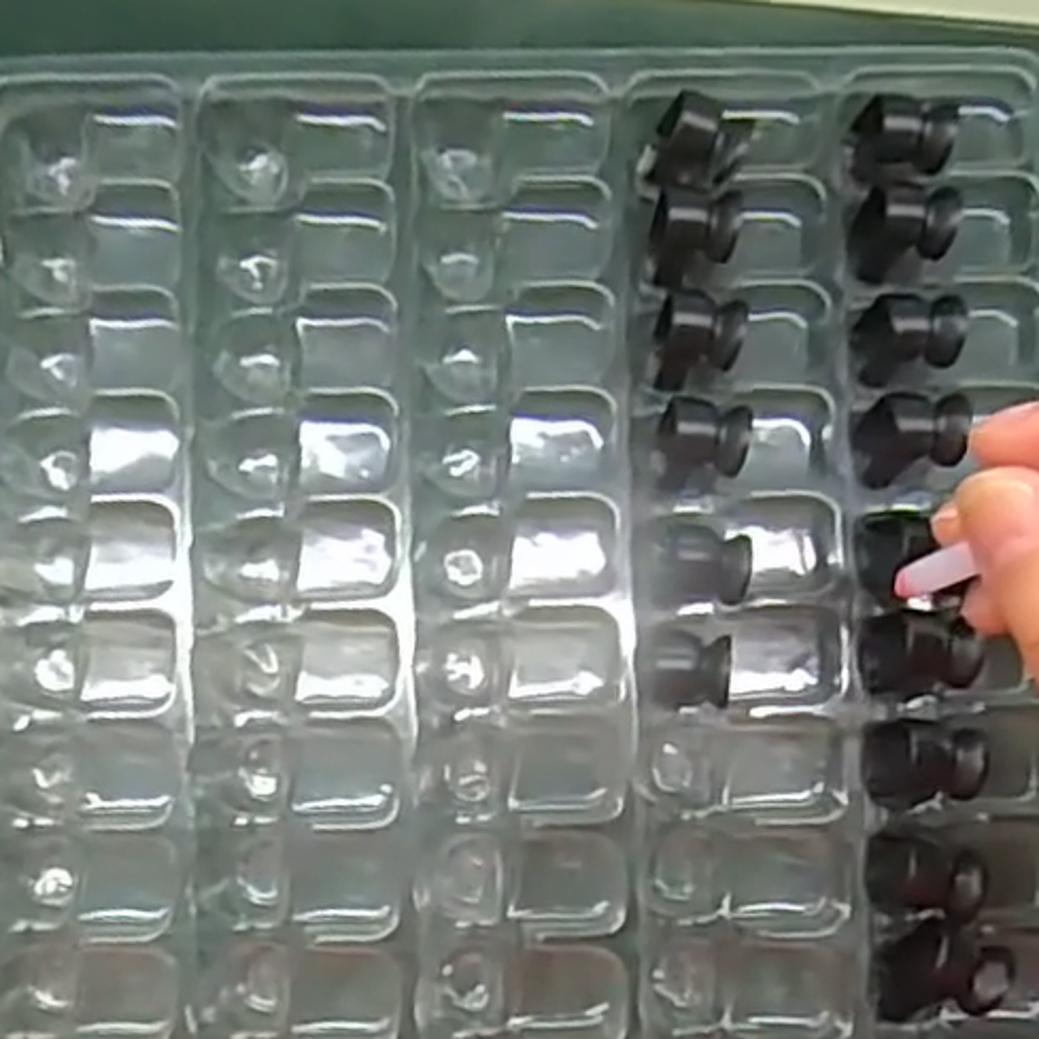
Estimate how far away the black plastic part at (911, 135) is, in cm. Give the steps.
Endpoints: (850, 133), (957, 133)
Physical size ≈ 2.5 cm
Apparent size = 957 - 850 = 107 px
Focal length ≈ 1290 px
Distance = focal length · physical size / apparent size = 1290 · 2.5 / 107 = 30.1 cm
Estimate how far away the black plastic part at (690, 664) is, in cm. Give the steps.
Endpoints: (650, 669), (732, 668)
Physical size ≈ 1.8 cm
Apparent size = √((732 - 650)² + (669 - 668)²) = 82 px
Distance = focal length · physical size / apparent size = 1290 · 1.8 / 82 = 28.3 cm
